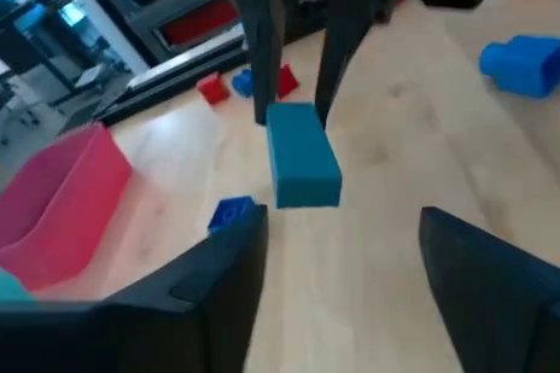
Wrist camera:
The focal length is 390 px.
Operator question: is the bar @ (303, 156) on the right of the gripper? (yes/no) no
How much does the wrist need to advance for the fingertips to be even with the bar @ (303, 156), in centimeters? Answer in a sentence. Along where the gripper points, the separation between its tips and the bar @ (303, 156) is 4.6 centimeters.
